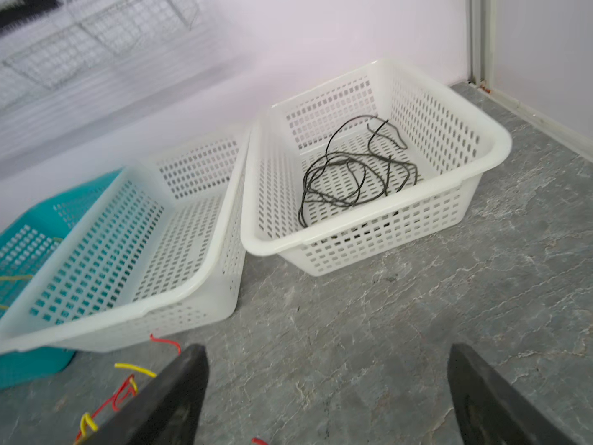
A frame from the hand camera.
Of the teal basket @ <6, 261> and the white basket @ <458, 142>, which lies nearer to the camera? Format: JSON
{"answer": "white basket"}

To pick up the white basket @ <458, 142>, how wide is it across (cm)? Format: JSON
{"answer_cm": 26.3}

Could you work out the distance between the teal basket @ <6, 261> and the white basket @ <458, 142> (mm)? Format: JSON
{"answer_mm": 772}

